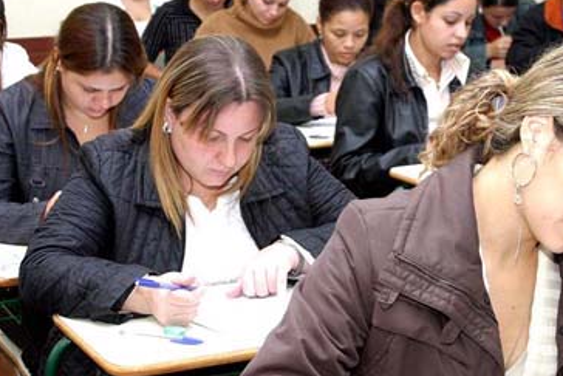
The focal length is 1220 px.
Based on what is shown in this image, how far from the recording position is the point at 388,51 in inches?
153

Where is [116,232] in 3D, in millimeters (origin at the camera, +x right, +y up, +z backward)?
(-323, -88, -2404)

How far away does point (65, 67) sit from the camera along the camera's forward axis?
9.82 feet

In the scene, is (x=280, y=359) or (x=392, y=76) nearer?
(x=280, y=359)

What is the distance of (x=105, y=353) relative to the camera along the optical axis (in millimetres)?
2037

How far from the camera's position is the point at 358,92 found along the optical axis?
3.79 meters

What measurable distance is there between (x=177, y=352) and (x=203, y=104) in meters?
0.53

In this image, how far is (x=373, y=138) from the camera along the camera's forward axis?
12.4 feet

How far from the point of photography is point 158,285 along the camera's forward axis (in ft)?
7.09

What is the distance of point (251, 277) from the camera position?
2.34m

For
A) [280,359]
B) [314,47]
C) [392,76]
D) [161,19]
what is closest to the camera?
[280,359]

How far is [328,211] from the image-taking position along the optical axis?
262cm

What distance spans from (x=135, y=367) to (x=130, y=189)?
1.68ft

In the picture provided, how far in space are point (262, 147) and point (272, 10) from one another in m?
3.05

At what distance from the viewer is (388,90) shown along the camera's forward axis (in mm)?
3811

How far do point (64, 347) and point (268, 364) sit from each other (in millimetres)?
773

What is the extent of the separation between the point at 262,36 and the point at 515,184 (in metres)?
4.07

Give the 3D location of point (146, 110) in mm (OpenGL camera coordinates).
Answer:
(-271, 155, -2461)

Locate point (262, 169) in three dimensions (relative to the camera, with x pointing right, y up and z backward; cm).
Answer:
(-4, 4, -258)

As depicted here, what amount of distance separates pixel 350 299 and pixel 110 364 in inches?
22.5

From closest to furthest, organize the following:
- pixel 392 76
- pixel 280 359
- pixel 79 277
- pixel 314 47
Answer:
pixel 280 359 → pixel 79 277 → pixel 392 76 → pixel 314 47

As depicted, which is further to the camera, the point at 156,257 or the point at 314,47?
the point at 314,47

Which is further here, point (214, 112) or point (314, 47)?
point (314, 47)
